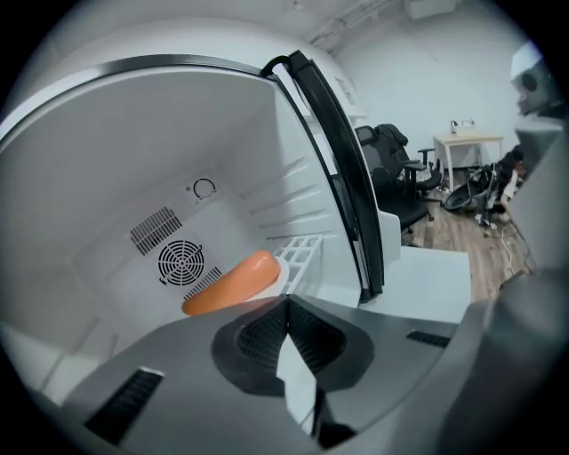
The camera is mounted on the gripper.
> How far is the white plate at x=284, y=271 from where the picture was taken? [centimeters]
17.8 cm
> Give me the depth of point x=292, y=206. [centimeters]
22.9 cm
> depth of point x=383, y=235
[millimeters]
240 mm
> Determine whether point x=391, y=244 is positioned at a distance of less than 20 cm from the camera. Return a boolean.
false
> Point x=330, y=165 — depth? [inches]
7.1 in
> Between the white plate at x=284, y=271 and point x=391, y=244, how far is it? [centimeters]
23.9 cm
